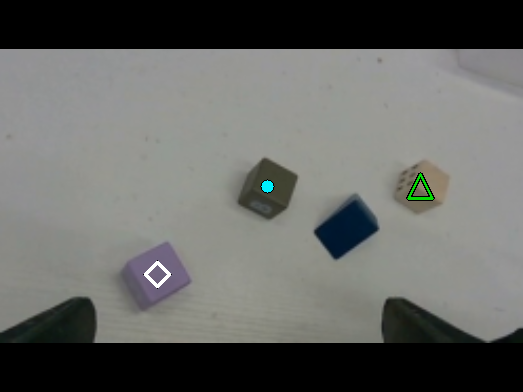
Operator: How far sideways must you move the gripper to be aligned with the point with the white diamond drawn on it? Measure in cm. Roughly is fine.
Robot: 5 centimetres left
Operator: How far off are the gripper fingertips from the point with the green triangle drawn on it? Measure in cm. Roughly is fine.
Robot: roughly 29 centimetres
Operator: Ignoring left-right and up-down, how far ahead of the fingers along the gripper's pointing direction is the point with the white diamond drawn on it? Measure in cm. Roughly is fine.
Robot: roughly 10 centimetres
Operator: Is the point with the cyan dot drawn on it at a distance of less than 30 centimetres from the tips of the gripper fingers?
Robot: yes
